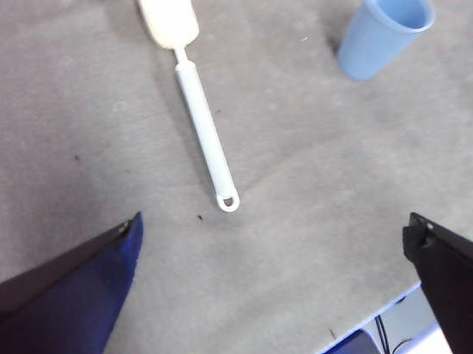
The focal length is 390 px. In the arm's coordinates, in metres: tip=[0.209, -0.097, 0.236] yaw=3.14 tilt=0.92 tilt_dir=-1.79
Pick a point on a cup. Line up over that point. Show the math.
Cup: pixel (371, 40)
Going straight down, the gripper lands at: (200, 318)
Error right in the picture ≈ 0.154 m
Error up in the picture ≈ 0.281 m
Picture right, in the arm's axes = (cos(yaw), sin(yaw)) = (cos(3.14), sin(3.14)) = (-1.000, 0.002)
Picture up, in the arm's axes = (-sin(yaw), cos(yaw)) = (-0.002, -1.000)
Move = error right × picture right + error up × picture up = 0.154 × (-1.000, 0.002) + 0.281 × (-0.002, -1.000) = (-0.155, -0.281) m
Goal = tip + move = (0.209, -0.097) + (-0.155, -0.281) = (0.054, -0.378) m
Distance to move = √((-0.155)² + (-0.281)²) = 0.321 m
Already lined up (within 0.02 m)? 0.321 ≥ 0.02, so no
